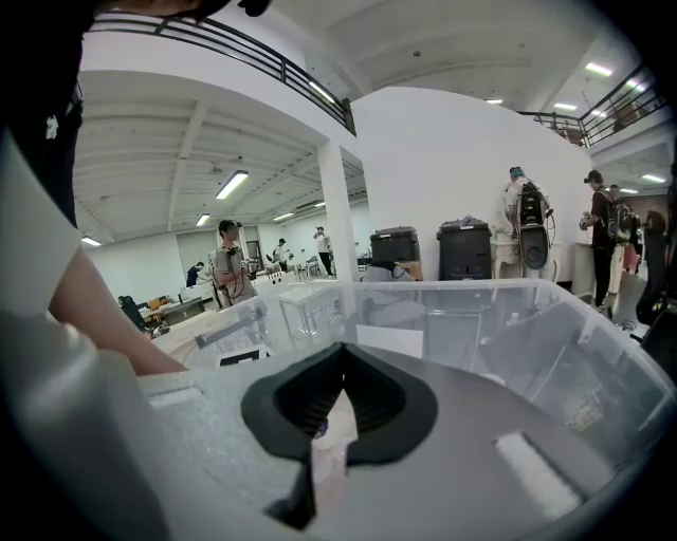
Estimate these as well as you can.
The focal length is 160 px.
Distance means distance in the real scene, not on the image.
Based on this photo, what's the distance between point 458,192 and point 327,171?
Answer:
Approximately 1.84m.
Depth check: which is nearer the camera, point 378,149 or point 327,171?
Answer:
Point 327,171.
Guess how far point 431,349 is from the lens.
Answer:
Approximately 0.29m.
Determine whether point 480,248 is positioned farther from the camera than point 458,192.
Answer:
No.
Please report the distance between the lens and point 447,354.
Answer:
Approximately 0.27m.
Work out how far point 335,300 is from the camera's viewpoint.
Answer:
Approximately 0.39m.
